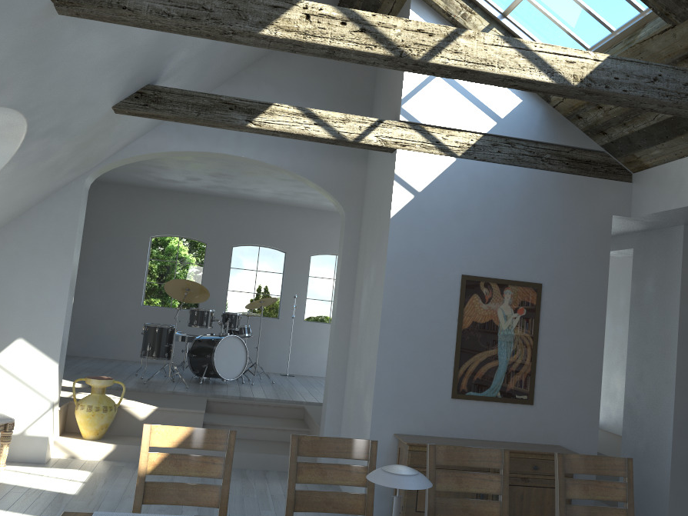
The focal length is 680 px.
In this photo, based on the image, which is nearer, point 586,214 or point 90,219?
point 586,214

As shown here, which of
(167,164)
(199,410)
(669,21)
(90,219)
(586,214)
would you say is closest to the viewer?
(669,21)

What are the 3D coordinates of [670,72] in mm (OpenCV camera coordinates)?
(1964, -1114, 4081)

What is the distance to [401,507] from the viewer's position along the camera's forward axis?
532cm

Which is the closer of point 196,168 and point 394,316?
point 394,316

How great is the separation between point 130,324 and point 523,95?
7.95 m

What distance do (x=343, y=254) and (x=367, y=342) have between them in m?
1.21

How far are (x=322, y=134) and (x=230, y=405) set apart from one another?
3.99m

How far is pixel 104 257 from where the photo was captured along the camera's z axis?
11.5m

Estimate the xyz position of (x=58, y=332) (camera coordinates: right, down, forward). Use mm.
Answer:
(-2691, 701, 6428)

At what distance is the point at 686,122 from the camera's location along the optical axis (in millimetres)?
5108

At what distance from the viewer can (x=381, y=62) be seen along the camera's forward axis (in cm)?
389

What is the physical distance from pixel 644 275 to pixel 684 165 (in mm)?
1570

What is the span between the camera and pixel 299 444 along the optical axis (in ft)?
11.7

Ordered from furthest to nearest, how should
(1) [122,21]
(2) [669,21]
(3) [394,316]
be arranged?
(3) [394,316] → (2) [669,21] → (1) [122,21]

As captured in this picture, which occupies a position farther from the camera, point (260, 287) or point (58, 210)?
point (260, 287)

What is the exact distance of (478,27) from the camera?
232 inches

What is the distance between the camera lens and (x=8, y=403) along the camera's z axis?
6316mm

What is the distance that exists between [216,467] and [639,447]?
4.69m

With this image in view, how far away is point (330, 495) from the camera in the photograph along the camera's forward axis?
3.56 metres

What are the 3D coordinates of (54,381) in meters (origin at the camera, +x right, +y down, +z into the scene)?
(-2.71, 1.15, 6.40)

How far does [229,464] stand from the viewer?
346 centimetres

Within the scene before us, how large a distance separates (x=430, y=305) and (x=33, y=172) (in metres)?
3.47
